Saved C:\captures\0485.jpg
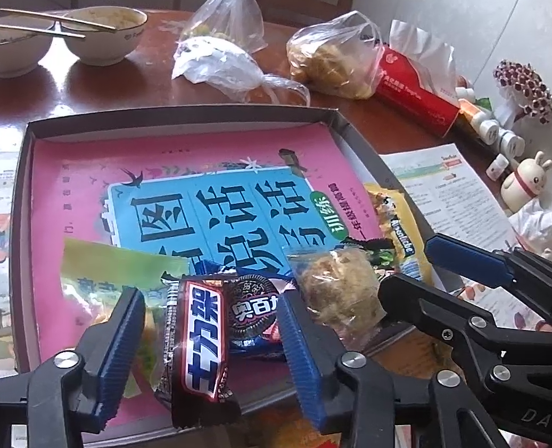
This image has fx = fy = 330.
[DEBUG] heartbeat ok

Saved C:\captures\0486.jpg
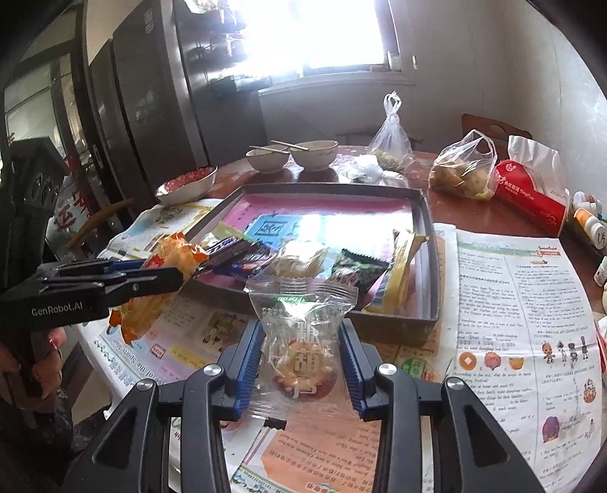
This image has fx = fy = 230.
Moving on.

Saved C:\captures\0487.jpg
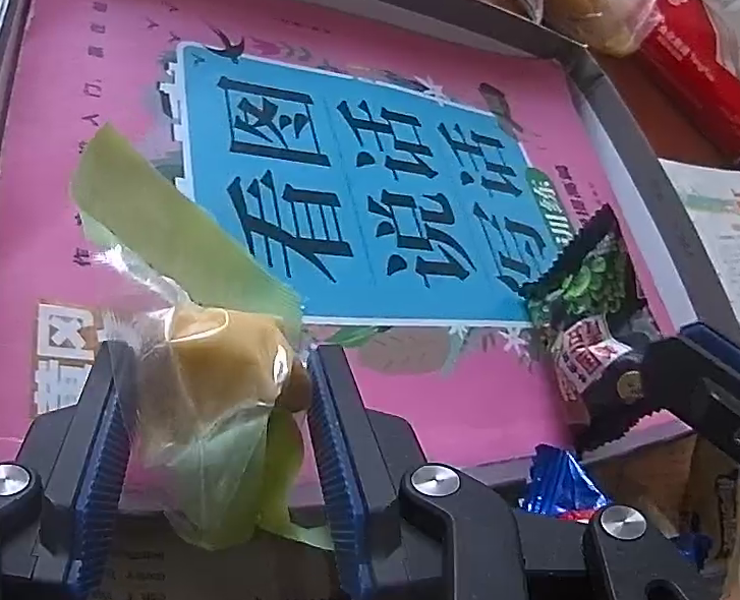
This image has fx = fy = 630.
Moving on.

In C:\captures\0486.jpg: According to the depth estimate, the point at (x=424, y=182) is 40.9 cm from the camera.
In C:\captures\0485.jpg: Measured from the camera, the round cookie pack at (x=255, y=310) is 17.4 cm away.
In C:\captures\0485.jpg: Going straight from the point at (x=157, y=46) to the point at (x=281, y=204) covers 33.4 cm.
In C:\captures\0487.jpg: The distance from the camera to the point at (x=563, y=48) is 33.5 cm.
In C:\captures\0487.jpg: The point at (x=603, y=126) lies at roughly 33.2 cm from the camera.
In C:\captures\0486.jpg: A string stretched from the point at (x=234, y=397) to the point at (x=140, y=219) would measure 59.6 cm.
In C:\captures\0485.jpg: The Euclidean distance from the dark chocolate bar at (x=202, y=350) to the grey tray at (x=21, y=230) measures 12.9 cm.
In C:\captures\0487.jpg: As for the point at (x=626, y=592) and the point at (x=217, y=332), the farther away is the point at (x=217, y=332).
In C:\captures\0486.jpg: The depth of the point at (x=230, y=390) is 7.2 cm.
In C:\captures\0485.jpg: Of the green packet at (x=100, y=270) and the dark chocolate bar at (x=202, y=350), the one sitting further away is the green packet.
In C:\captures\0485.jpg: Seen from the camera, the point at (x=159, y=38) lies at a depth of 43.2 cm.
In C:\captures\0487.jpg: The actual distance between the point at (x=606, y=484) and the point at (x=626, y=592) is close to 17.5 cm.
